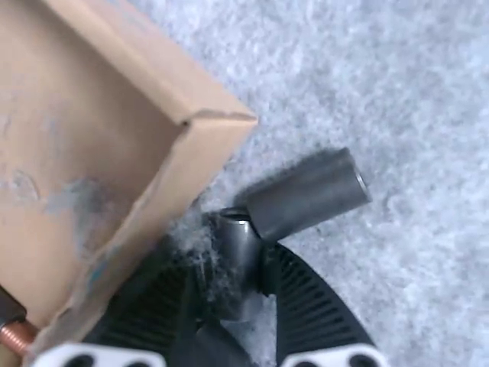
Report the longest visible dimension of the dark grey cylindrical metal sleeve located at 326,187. 4 cm
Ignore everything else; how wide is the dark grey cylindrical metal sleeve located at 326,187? 2 cm
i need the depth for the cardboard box 13 cm
